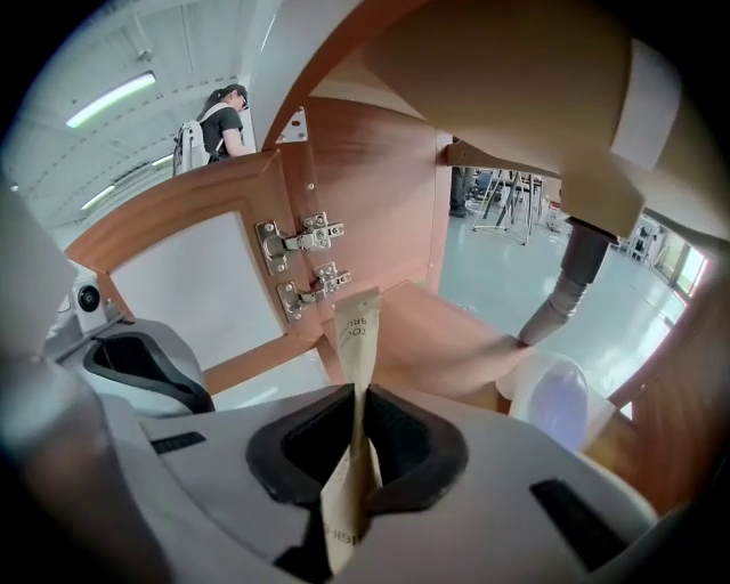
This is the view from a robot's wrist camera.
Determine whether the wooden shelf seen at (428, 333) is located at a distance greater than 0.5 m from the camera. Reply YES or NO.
NO

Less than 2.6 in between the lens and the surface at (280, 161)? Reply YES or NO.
NO

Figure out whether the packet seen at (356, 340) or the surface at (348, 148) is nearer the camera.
The packet seen at (356, 340)

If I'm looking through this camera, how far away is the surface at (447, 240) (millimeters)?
Roughly 1133 mm

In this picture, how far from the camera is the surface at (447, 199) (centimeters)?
Roughly 34.6 cm

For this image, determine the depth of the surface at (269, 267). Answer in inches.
Roughly 7.1 in

